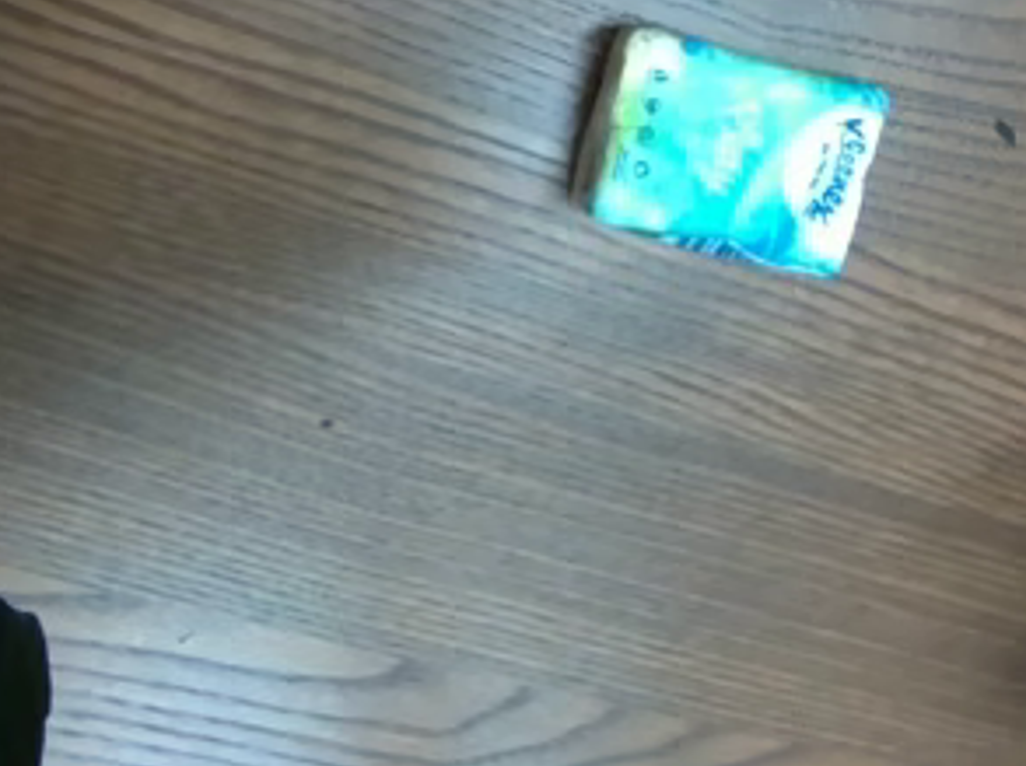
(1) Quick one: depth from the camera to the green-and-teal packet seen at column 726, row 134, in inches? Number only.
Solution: 11.7
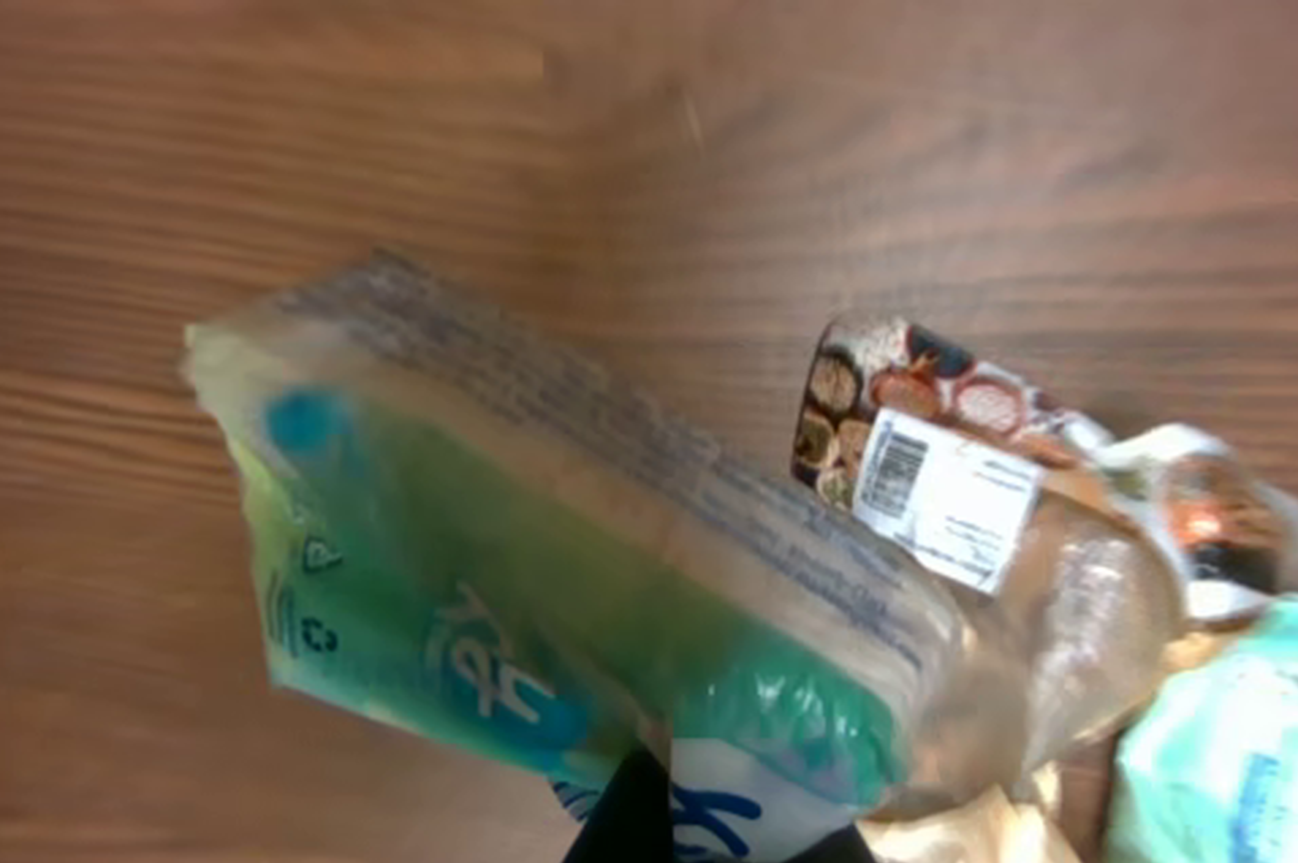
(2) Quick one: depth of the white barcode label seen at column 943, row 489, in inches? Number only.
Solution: 10.0
